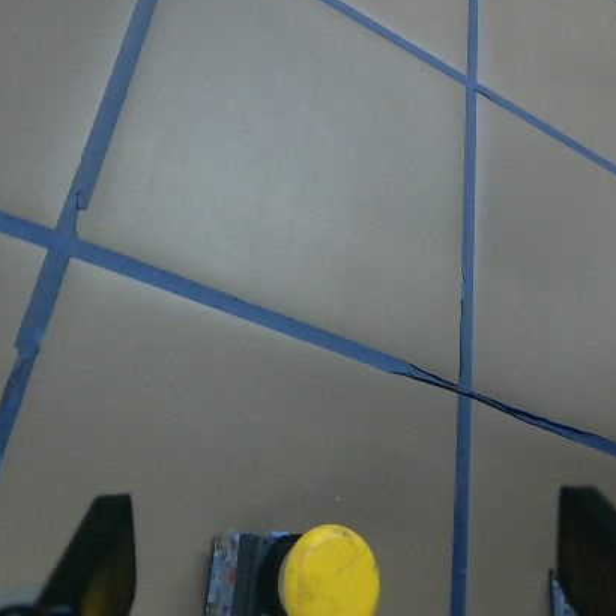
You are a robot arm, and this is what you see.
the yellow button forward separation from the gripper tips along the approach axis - 73 millimetres.
